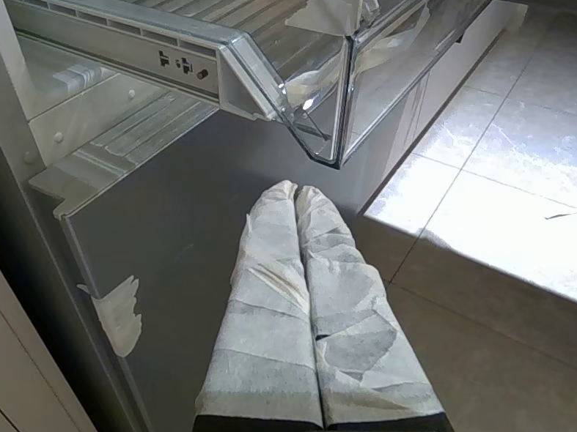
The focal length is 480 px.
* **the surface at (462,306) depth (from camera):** 3.9 feet
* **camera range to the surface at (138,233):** 1.4 feet
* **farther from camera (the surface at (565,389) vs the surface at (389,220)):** the surface at (389,220)
